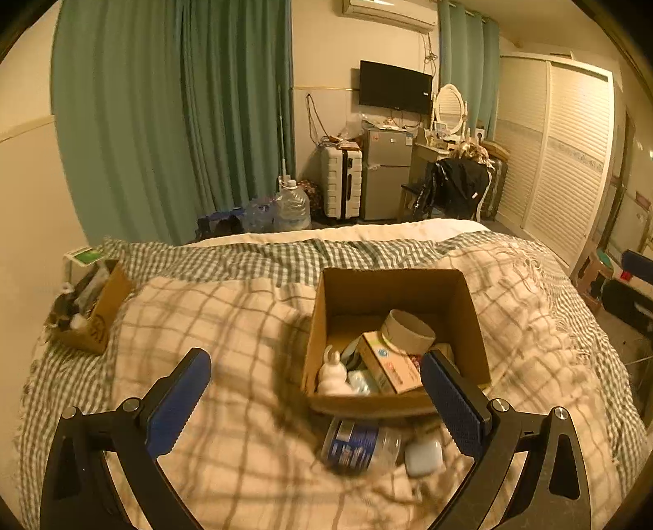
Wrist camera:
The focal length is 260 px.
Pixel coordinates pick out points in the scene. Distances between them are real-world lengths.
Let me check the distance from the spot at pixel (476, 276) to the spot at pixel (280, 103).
about 215.9 cm
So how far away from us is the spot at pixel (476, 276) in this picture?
about 44.3 cm
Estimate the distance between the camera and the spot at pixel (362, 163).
about 196.0 cm
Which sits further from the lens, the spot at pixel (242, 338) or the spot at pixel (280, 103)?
the spot at pixel (280, 103)
